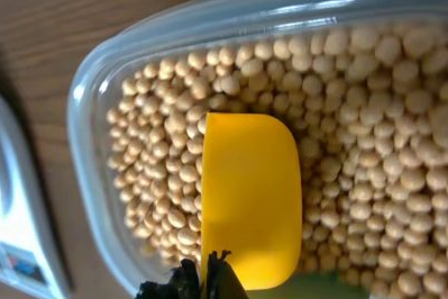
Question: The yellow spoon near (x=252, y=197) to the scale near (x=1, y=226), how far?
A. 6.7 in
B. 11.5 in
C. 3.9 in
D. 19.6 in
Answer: B

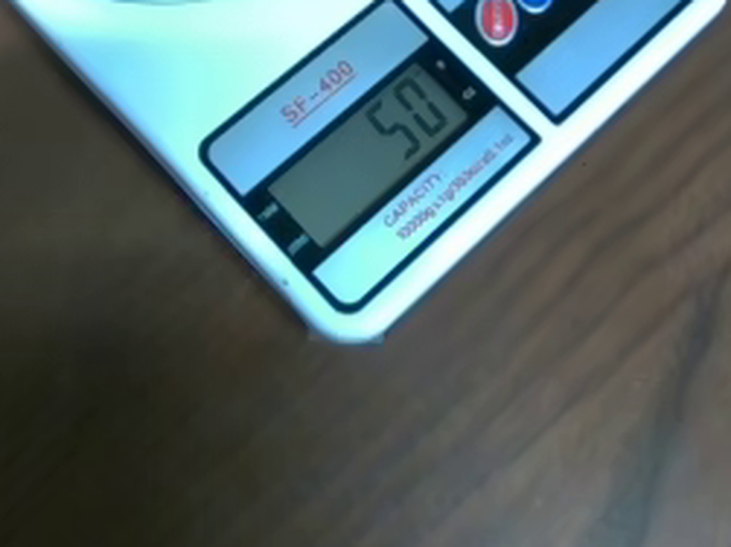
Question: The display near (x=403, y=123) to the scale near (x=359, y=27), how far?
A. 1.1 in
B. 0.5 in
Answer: A

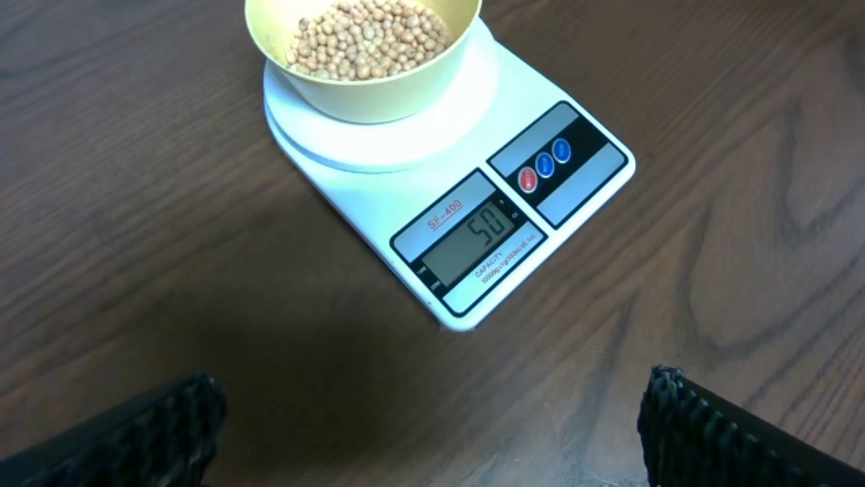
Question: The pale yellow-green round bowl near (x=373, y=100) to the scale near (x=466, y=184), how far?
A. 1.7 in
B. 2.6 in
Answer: B

